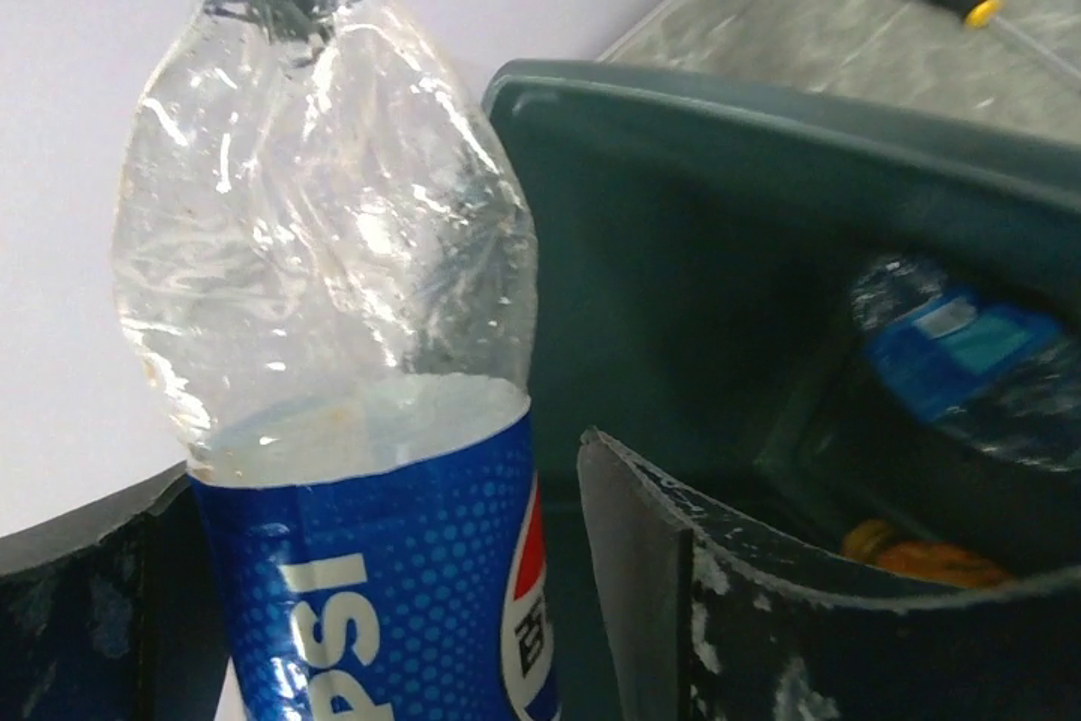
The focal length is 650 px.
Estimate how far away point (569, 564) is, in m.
0.393
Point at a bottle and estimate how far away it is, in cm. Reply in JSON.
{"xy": [975, 359], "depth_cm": 39.6}
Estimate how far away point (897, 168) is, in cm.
16.2
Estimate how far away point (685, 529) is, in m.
0.086
